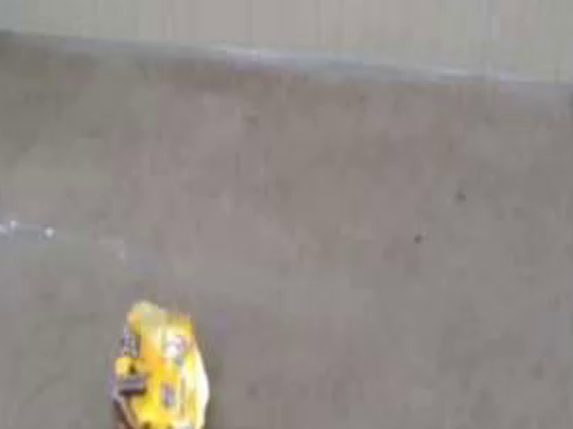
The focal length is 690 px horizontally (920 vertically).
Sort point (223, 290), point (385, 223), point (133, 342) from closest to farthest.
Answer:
point (133, 342)
point (223, 290)
point (385, 223)

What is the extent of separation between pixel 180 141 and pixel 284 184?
15.9 cm

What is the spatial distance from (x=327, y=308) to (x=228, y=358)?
110 millimetres

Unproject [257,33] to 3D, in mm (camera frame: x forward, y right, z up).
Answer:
(1116, -49, 215)

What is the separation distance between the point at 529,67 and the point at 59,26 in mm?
756

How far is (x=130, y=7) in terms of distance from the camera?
1.131m

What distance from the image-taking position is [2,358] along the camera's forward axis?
0.612 meters

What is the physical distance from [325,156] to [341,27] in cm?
25.0

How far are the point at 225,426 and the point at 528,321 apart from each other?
0.301 meters

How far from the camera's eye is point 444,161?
896 mm

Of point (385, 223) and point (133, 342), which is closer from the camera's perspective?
point (133, 342)

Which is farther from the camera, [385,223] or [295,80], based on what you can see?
[295,80]

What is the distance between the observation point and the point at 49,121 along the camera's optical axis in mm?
951

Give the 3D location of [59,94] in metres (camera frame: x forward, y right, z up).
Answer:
(1.017, -0.339, 0.133)

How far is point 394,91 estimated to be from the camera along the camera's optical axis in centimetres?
103.7

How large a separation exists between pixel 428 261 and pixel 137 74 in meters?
0.540

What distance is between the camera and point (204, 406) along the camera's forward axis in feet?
1.870

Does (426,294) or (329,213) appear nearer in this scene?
(426,294)

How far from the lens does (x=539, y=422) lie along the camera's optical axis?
0.582 meters

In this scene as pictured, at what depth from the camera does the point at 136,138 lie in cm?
92.3

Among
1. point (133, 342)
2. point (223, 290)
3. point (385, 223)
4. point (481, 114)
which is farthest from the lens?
point (481, 114)

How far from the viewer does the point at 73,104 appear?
0.995 m

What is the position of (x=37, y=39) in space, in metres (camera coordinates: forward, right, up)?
(1.159, -0.423, 0.223)
